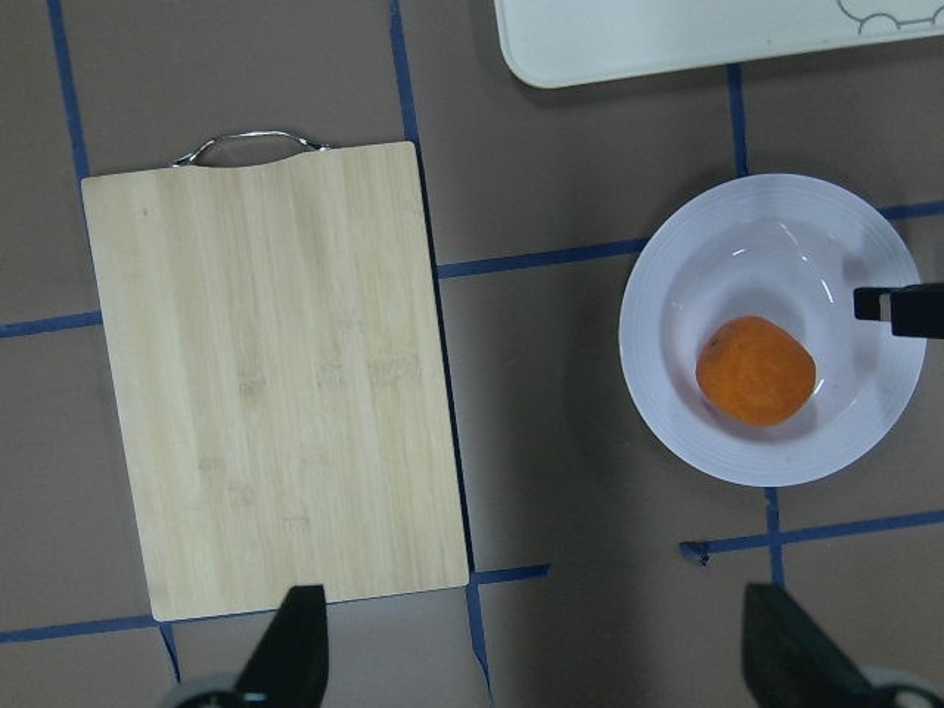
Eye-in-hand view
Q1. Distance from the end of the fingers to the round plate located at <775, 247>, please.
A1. 16.7 inches away.

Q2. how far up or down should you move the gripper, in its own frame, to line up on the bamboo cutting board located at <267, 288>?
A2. It's 2.8 inches up.

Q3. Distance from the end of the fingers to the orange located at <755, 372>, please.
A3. 13.9 inches away.

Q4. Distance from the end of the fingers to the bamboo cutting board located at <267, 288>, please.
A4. 15.5 inches away.

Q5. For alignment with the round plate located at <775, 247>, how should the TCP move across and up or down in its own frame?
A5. Go 8.2 inches right and 4.0 inches up.

